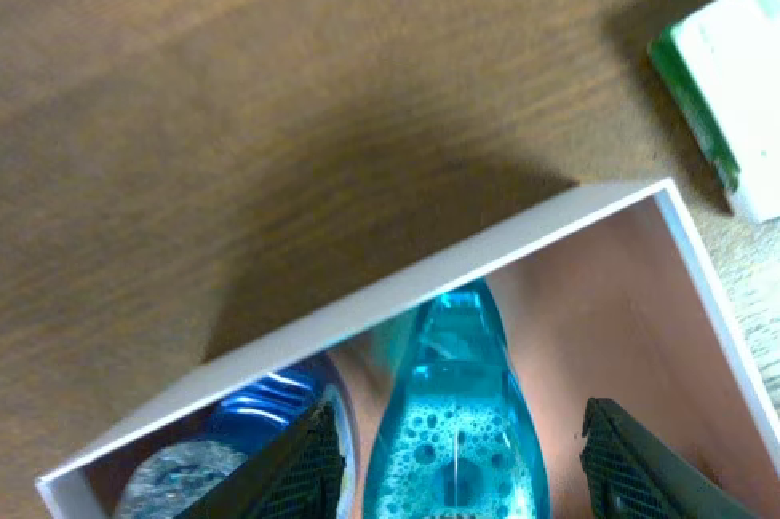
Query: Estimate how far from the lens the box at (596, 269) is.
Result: Around 23.1 centimetres
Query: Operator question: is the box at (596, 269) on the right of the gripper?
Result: Yes
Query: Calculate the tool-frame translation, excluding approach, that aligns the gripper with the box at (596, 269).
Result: 5.8 centimetres right; 3.9 centimetres down
